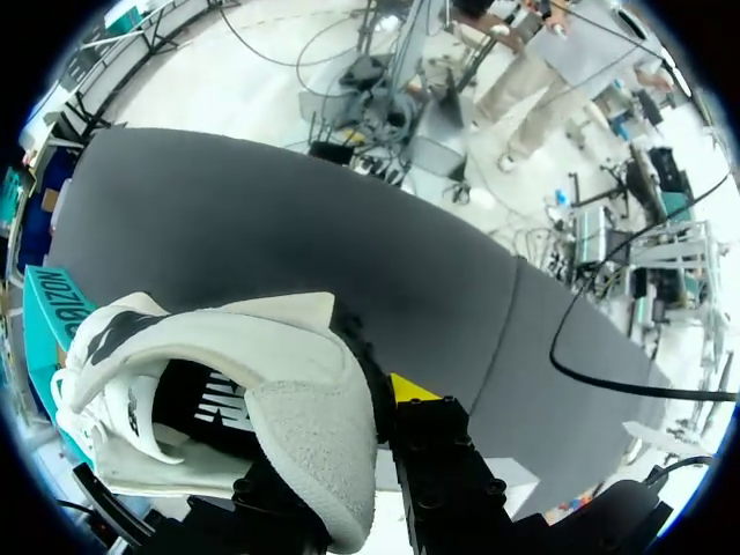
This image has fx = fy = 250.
Quick one: how much further out is the spot at pixel [526, 280] than the spot at pixel [326, 269] in cm? -> 5.4
Depth to the spot at pixel [276, 394], please. Give it in cm. -> 6.3
closer one? the spot at pixel [518, 186] / the spot at pixel [533, 274] -> spot at pixel [533, 274]
What's the range from the camera to the spot at pixel [201, 217] in cm? -> 30.0
What is the distance between the camera and the spot at pixel [567, 275] in cm? -> 126.4
